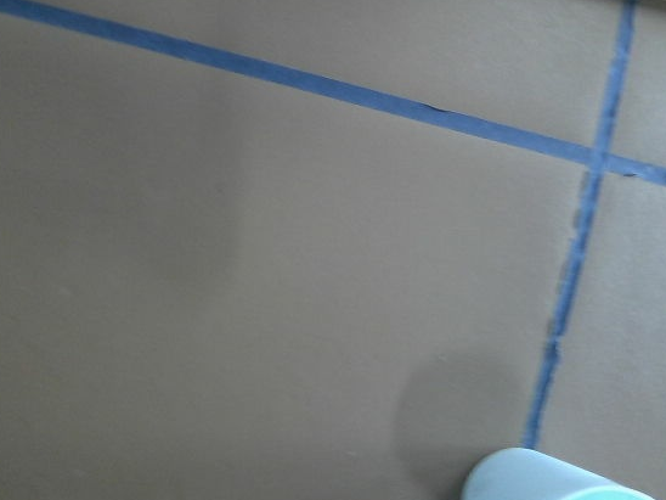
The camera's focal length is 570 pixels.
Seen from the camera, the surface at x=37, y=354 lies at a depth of 28 cm.
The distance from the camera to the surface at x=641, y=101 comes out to 33 cm.
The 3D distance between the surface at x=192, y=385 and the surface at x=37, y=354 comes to 8 cm.
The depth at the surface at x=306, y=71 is 30 cm.
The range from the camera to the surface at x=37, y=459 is 28 cm.
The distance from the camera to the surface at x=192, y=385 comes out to 29 cm.
